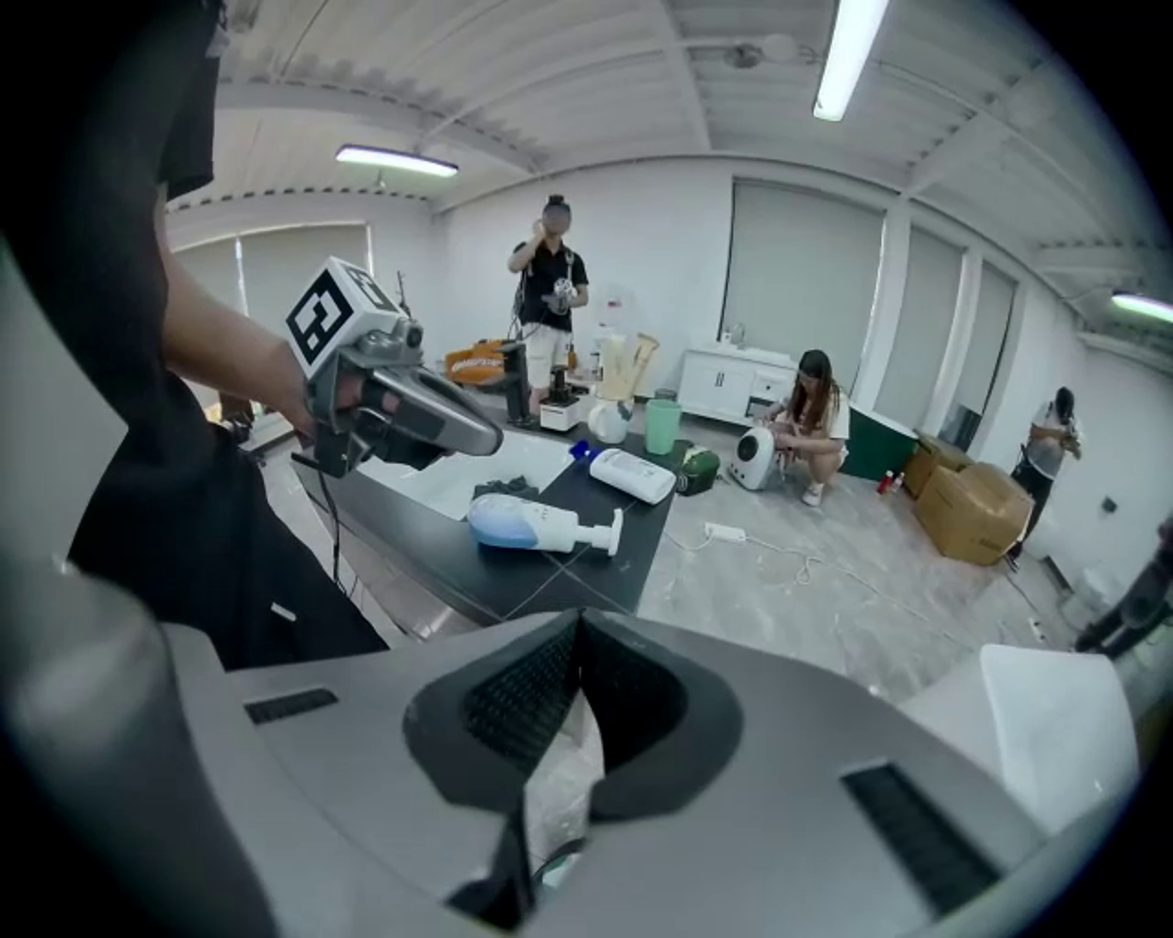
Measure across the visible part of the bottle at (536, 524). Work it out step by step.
Real size: about 16.9 cm
Opposite edges: (467, 516), (620, 535)
Apparent size = sqrt((620 - 467)^2 + (535 - 516)^2) = 154 px
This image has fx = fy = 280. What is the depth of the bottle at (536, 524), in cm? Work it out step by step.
Distance from the camera = focal length * real size / apparent size = 280 * 16.9 / 154 = 30.7 cm
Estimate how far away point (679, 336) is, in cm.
266.0
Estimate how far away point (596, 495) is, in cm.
40.5
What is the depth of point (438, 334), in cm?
371.8
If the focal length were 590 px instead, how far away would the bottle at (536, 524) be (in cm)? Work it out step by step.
Distance from the camera = focal length * real size / apparent size = 590 * 16.9 / 154 = 64.7 cm
